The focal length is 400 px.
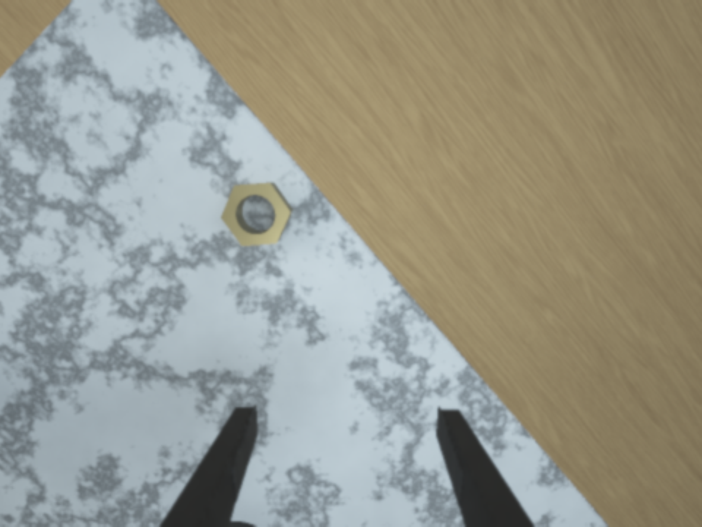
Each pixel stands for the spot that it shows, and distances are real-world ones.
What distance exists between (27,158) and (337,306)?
22.8 centimetres

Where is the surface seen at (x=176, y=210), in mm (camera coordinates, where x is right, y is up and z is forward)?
(-119, 36, 270)

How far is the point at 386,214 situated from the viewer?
3.428ft

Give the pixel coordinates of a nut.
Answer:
(243,227)

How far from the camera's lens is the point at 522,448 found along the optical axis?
32.3cm

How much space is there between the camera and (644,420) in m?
1.21

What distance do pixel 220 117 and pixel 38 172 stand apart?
12.6cm

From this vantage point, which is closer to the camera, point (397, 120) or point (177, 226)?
point (177, 226)

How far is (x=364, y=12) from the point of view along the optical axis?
0.94 metres

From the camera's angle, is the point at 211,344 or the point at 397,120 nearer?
the point at 211,344

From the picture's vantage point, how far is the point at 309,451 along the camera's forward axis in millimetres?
314

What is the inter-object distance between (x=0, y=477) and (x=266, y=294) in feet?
0.85

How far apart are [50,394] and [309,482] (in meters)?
0.21

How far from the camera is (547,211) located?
106.6cm

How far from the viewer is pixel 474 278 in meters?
1.09

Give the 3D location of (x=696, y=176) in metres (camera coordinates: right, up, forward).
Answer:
(0.879, 0.222, 1.067)

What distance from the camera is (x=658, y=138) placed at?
3.415ft
